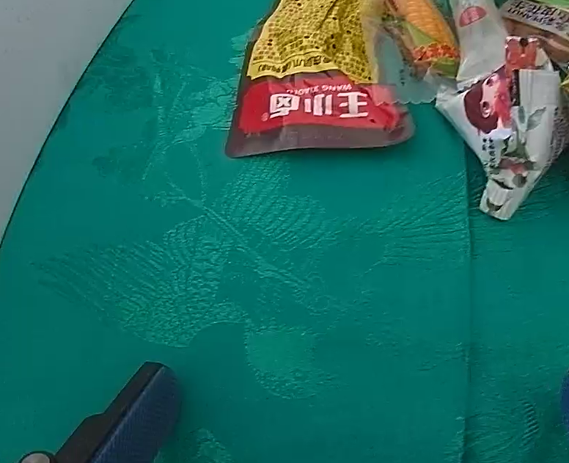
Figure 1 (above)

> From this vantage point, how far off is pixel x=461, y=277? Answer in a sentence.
Relative to the camera, pixel x=461, y=277 sits at a depth of 4.9 in.
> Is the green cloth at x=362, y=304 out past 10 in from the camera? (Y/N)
N
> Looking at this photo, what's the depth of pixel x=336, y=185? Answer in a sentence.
Relative to the camera, pixel x=336, y=185 sits at a depth of 5.8 in.
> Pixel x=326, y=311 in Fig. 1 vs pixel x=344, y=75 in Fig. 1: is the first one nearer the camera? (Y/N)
Y
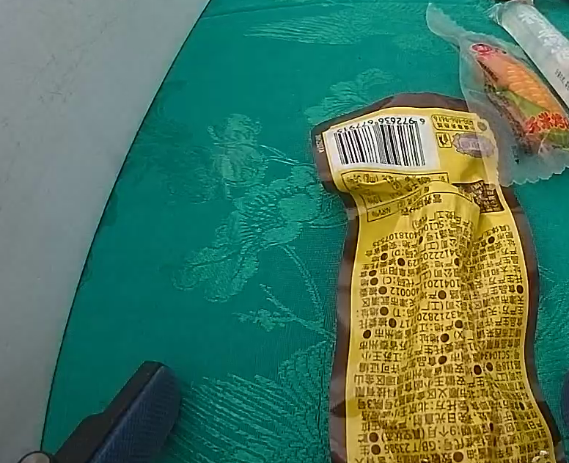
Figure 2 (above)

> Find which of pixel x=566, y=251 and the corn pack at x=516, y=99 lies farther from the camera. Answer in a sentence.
Of pixel x=566, y=251 and the corn pack at x=516, y=99, the more distant from the viewpoint is the corn pack at x=516, y=99.
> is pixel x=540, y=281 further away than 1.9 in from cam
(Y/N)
Y
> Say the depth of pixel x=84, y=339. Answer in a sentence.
From where the picture was taken, pixel x=84, y=339 is about 5.2 in away.
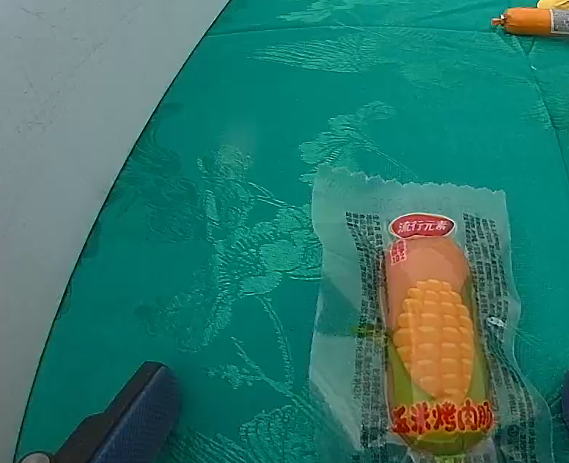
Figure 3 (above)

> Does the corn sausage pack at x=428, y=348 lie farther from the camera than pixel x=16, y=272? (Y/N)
N
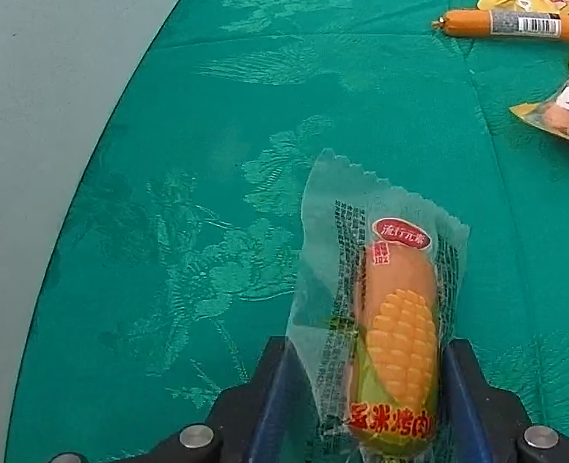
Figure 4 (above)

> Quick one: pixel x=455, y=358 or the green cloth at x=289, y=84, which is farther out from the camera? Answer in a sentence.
Checking the green cloth at x=289, y=84 against pixel x=455, y=358, the farther from the camera turns out to be the green cloth at x=289, y=84.
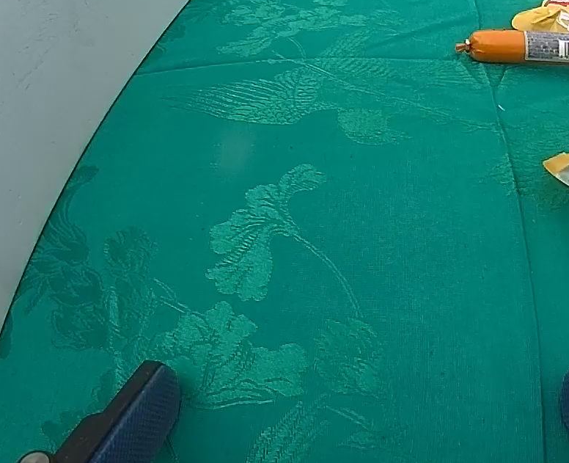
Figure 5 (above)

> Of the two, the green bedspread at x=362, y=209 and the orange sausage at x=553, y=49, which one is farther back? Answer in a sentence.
Comparing the green bedspread at x=362, y=209 with the orange sausage at x=553, y=49, the object at greater depth is the orange sausage.
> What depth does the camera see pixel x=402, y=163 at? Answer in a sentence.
In this image, the depth of pixel x=402, y=163 is roughly 6.1 in.
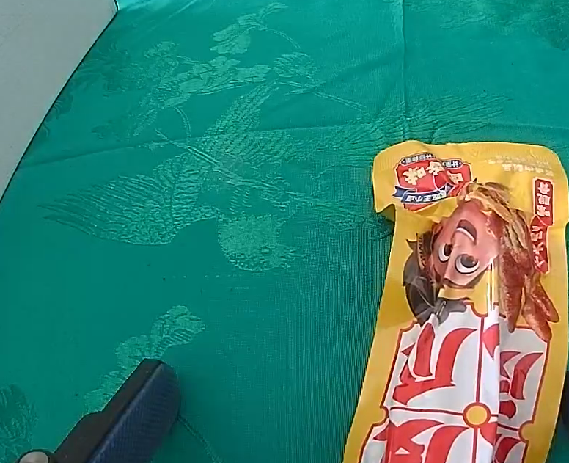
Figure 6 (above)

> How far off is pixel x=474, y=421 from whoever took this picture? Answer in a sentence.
In this image, the depth of pixel x=474, y=421 is roughly 3.1 in.
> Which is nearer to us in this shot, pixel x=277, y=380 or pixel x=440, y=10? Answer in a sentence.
Comparing pixel x=277, y=380 with pixel x=440, y=10, the nearer to the camera is pixel x=277, y=380.
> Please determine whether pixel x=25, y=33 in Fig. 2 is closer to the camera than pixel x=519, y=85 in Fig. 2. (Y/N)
Y
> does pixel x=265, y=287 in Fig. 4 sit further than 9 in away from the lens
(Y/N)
N
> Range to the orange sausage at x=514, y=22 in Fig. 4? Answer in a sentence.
The orange sausage at x=514, y=22 in Fig. 4 is at a depth of 8.2 in.
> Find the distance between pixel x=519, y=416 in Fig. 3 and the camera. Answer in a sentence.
The range from the camera to pixel x=519, y=416 in Fig. 3 is 3.8 in.
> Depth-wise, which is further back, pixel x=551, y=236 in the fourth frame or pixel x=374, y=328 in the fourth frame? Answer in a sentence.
When pixel x=551, y=236 in the fourth frame and pixel x=374, y=328 in the fourth frame are compared by camera distance, the farther is pixel x=551, y=236 in the fourth frame.
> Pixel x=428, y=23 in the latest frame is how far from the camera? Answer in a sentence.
The camera's distance to pixel x=428, y=23 in the latest frame comes out to 8.3 in.
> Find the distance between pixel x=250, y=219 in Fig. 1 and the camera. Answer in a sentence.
Seen from the camera, pixel x=250, y=219 in Fig. 1 lies at a depth of 5.7 in.
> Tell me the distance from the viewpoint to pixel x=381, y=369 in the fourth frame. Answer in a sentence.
From the lens, pixel x=381, y=369 in the fourth frame is about 4.0 in away.
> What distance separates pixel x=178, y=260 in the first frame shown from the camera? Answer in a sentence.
The photo places pixel x=178, y=260 in the first frame shown at a depth of 5.5 in.
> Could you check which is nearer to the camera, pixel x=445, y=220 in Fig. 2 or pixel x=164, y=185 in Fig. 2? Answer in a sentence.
Of pixel x=164, y=185 in Fig. 2 and pixel x=445, y=220 in Fig. 2, the one nearer the lens is pixel x=445, y=220 in Fig. 2.
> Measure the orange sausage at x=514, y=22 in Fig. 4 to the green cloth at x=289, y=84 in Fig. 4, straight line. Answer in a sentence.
distance from the orange sausage at x=514, y=22 in Fig. 4 to the green cloth at x=289, y=84 in Fig. 4 is roughly 5.2 in
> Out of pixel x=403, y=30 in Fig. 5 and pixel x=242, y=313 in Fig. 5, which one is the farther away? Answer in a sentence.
Of pixel x=403, y=30 in Fig. 5 and pixel x=242, y=313 in Fig. 5, the camera is farther from pixel x=403, y=30 in Fig. 5.
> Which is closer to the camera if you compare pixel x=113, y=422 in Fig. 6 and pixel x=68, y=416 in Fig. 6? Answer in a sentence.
In the comparison between pixel x=113, y=422 in Fig. 6 and pixel x=68, y=416 in Fig. 6, the closer to the camera is pixel x=113, y=422 in Fig. 6.
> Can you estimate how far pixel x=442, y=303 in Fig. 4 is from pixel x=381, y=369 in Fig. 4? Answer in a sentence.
The vector from pixel x=381, y=369 in Fig. 4 to pixel x=442, y=303 in Fig. 4 has a length of 1.3 in.
